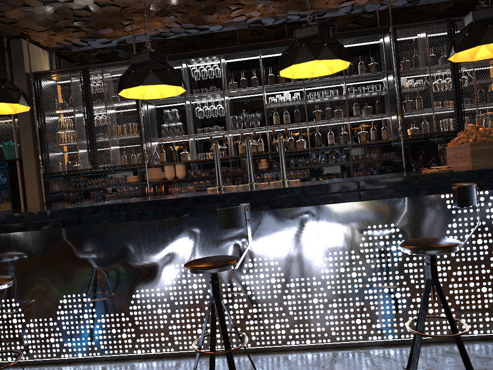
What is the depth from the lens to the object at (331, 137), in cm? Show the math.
Edges: (329, 125), (331, 145)
True size across the view ~ 28.4 cm
Size in the image = sqrt((331 - 329)**2 + (145 - 125)**2) = 20 px
Focal length ~ 430 px
Distance = focal length * true size / size in the image = 430 * 28.4 / 20 = 610.6 cm
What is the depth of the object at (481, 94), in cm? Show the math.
Edges: (478, 84), (483, 102)
True size across the view ~ 26.5 cm
Size in the image = sqrt((483 - 478)**2 + (102 - 84)**2) = 19 px
Distance = focal length * true size / size in the image = 430 * 26.5 / 19 = 599.7 cm
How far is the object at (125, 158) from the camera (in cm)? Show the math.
Edges: (124, 150), (124, 165)
True size across the view ~ 22.4 cm
Size in the image = 165 - 150 = 15 px
Distance = focal length * true size / size in the image = 430 * 22.4 / 15 = 642.1 cm
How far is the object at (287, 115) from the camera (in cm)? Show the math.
Edges: (285, 105), (287, 124)
True size across the view ~ 28.0 cm
Size in the image = sqrt((287 - 285)**2 + (124 - 105)**2) = 19 px
Distance = focal length * true size / size in the image = 430 * 28.0 / 19 = 633.7 cm
